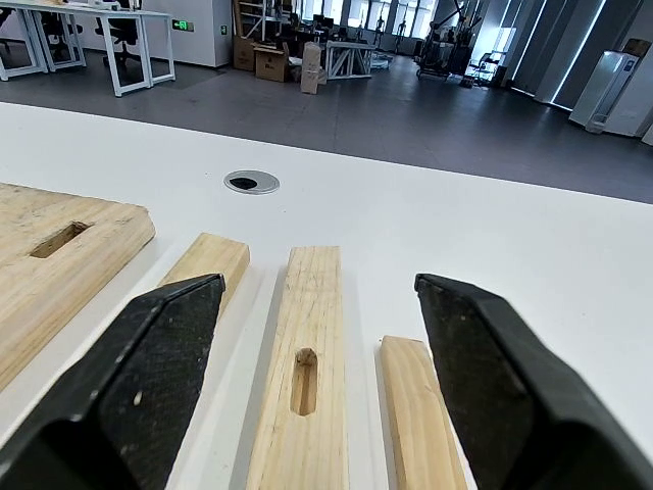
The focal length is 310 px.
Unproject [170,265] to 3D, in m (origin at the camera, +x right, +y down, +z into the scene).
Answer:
(-0.105, 0.001, 0.215)

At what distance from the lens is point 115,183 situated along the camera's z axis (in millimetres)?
294

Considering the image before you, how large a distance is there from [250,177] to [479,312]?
1.034 feet

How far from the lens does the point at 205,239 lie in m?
0.209

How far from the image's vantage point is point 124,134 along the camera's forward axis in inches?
15.20

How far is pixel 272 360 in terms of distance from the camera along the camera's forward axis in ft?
0.481

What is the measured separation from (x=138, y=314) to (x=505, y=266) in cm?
28.7

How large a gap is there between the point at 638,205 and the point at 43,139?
771mm

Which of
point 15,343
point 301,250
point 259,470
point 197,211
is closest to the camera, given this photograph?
point 259,470

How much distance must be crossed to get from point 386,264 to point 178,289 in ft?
0.630

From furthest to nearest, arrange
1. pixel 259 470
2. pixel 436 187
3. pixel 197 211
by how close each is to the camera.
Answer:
1. pixel 436 187
2. pixel 197 211
3. pixel 259 470

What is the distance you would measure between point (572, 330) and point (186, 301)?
0.258 m

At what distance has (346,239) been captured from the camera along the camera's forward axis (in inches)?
10.72

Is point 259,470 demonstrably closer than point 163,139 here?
Yes

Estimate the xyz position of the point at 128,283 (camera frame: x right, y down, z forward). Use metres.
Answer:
(-0.124, 0.012, 0.198)

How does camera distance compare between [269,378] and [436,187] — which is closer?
[269,378]

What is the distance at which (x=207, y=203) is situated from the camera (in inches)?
11.32

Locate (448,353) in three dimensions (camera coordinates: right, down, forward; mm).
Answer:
(32, 22, 78)

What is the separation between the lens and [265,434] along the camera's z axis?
0.121 meters

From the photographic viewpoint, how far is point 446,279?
9.2 centimetres

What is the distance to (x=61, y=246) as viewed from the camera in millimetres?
189

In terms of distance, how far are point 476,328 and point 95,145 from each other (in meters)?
0.434

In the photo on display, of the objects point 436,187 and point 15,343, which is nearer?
point 15,343
